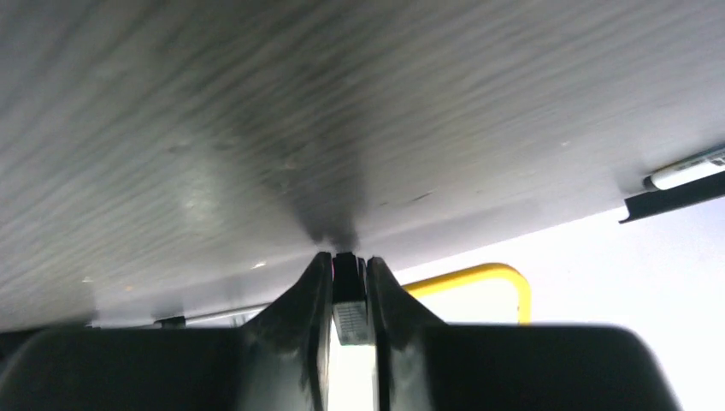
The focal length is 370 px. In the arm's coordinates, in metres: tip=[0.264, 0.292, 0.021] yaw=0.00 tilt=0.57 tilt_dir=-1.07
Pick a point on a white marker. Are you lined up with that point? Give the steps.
White marker: at (703, 164)
Spot straight below the gripper: (345, 236)
Error right in the picture ≈ 0.173 m
Error up in the picture ≈ -0.015 m, after correcting for the viewing angle (in raw pixels, the point is above the landing spot)
Picture right, in the arm's axes = (cos(yaw), sin(yaw)) = (cos(0.00), sin(0.00)) = (1.000, 0.000)
Picture up, in the arm's axes = (-sin(yaw), cos(yaw)) = (0.000, 1.000)
Move = error right · picture right + error up · picture up = 0.173 · (1.000, 0.000) + (-0.015) · (0.000, 1.000) = (0.173, -0.015) m
Target = tip + move = (0.264, 0.292) + (0.173, -0.015) = (0.437, 0.277) m
Distance to move = √(0.173² + (-0.015)²) = 0.174 m
Lined up (within 0.02 m)? 0.174 ≥ 0.02, so no
